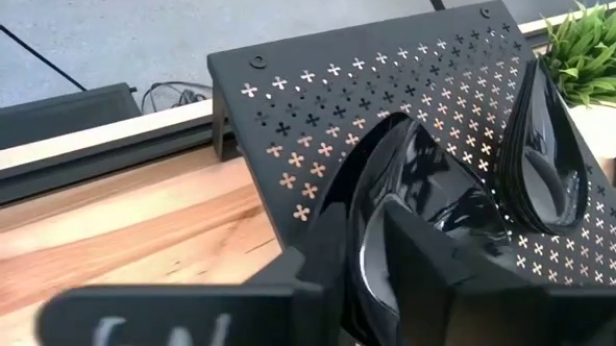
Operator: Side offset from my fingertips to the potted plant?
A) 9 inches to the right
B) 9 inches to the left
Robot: A
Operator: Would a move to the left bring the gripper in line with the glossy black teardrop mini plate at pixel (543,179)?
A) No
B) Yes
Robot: A
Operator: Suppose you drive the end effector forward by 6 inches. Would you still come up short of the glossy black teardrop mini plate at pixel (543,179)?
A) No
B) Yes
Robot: A
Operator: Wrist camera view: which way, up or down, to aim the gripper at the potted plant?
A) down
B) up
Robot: B
